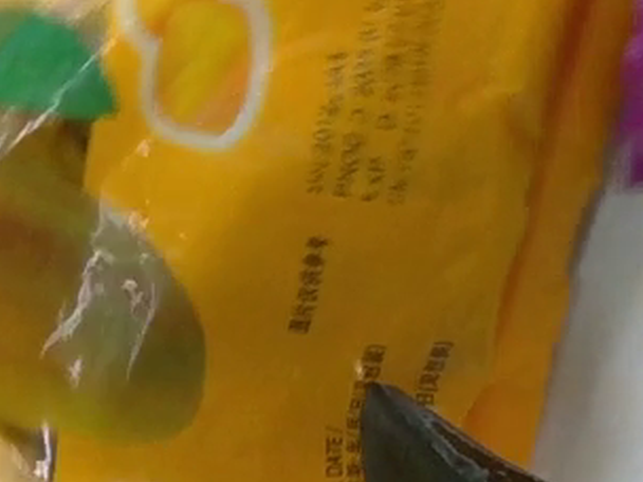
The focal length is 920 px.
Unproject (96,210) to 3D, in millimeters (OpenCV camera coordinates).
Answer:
(-35, -5, 138)

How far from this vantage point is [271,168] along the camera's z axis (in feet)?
0.450

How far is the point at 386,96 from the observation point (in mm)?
140

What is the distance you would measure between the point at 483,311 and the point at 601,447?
0.053m

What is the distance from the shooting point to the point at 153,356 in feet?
0.451

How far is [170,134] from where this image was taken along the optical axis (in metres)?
0.138

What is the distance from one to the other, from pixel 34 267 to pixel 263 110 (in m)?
0.042

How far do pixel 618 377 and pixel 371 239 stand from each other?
0.226ft

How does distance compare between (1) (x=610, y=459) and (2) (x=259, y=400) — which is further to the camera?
(1) (x=610, y=459)

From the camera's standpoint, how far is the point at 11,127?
0.138 metres

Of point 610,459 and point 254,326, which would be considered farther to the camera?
point 610,459

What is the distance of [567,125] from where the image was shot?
15.4cm

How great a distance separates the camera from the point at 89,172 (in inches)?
5.45

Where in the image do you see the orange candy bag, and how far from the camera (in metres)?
(299, 146), 0.138 metres

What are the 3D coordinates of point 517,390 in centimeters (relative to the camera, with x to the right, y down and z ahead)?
(3.2, 2.5, 16.0)

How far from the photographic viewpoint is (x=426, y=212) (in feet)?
0.466

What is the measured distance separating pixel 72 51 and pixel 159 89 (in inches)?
0.60
